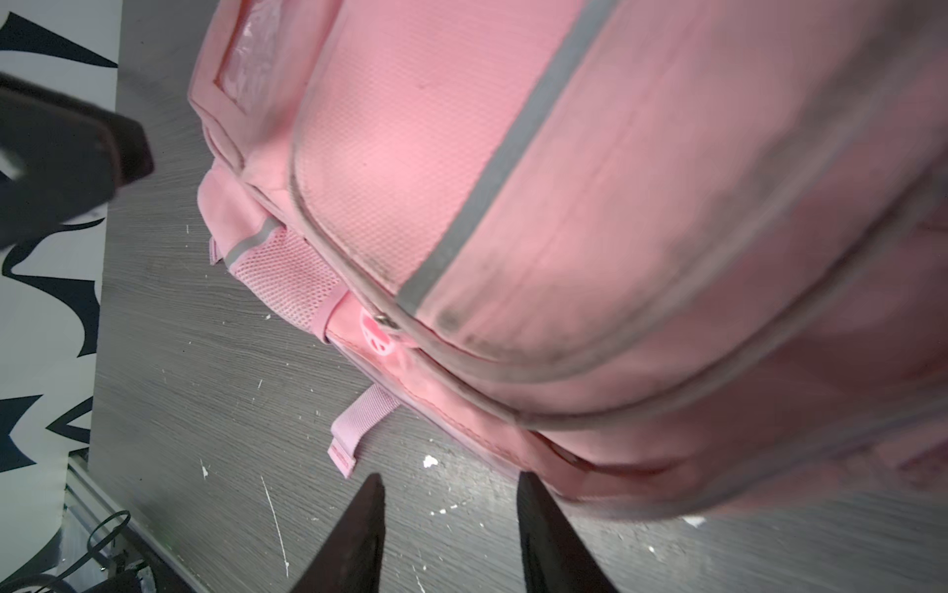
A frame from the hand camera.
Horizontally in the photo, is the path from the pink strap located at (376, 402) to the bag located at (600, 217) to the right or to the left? Right.
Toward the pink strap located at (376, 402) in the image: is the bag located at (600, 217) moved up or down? Down.
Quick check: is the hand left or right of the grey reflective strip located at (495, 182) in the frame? Left.
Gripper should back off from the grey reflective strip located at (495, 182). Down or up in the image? Down.
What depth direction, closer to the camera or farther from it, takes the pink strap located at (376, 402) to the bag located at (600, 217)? Closer.
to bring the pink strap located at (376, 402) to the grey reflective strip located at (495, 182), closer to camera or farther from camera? Closer.
